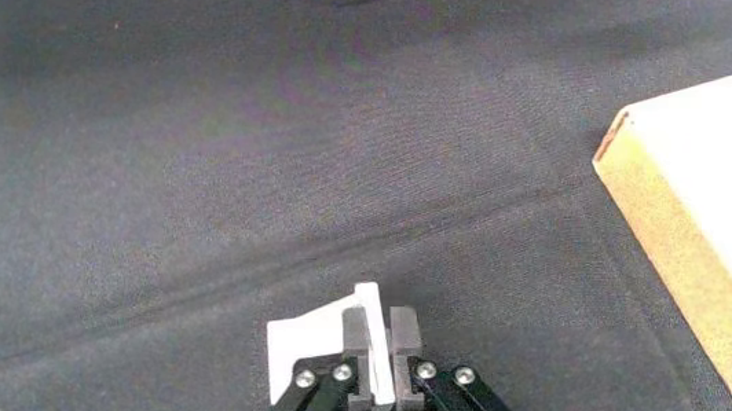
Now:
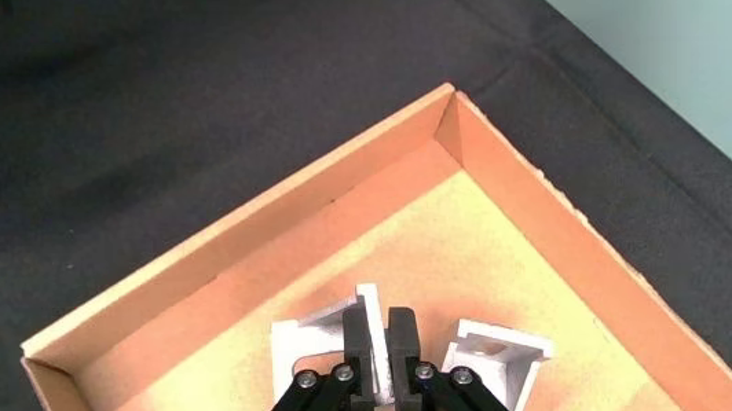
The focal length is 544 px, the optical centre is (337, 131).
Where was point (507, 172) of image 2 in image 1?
out of view
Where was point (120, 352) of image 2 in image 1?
hidden
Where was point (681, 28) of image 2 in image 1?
out of view
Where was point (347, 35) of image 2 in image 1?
out of view
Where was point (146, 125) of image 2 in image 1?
out of view
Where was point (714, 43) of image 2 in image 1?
out of view
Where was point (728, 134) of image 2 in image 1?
out of view
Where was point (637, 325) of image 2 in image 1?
out of view
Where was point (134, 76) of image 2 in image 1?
out of view
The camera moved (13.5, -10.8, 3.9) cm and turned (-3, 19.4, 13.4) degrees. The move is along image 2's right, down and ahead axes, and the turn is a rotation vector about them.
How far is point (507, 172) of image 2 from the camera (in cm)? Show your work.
Same point in image 1: out of view, so can't triangulate
Estimated depth ≈ 24.9 cm
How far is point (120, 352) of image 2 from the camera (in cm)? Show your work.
Same point in image 1: hidden, so can't triangulate
Estimated depth ≈ 21.5 cm
